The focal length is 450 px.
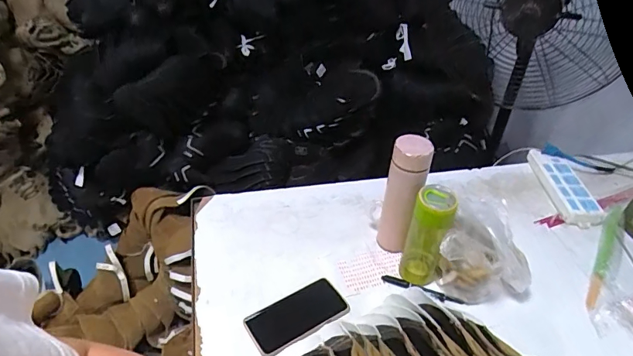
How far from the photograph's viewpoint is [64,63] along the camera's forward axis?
198.3 cm

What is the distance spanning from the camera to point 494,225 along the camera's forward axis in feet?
2.656

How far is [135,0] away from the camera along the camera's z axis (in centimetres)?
173.5

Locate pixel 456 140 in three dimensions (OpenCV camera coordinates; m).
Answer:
(0.625, -0.168, 1.992)

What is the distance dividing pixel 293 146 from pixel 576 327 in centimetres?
103.6

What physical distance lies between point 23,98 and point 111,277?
3.150 feet

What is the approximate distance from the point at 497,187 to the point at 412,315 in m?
0.562

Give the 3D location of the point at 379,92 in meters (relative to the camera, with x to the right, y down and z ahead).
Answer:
(0.260, -0.352, 1.833)

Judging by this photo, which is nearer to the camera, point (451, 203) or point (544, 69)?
point (451, 203)

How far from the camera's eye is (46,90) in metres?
1.921

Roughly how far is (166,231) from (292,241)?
82.1 cm

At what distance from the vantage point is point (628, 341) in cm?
72.8

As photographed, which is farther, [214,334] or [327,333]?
[214,334]

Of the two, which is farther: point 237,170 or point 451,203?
point 237,170

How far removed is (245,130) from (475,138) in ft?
3.278

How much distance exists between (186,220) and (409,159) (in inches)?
39.99

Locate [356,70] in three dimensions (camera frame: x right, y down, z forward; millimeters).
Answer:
(168, -451, 1871)

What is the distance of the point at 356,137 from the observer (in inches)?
71.74

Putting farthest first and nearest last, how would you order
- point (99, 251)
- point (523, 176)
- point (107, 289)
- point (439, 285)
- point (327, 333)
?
point (99, 251) → point (107, 289) → point (523, 176) → point (439, 285) → point (327, 333)

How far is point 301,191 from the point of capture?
40.00 inches

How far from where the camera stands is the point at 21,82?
6.172 feet

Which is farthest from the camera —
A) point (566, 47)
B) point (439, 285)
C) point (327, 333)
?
point (566, 47)

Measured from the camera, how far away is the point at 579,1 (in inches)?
47.61
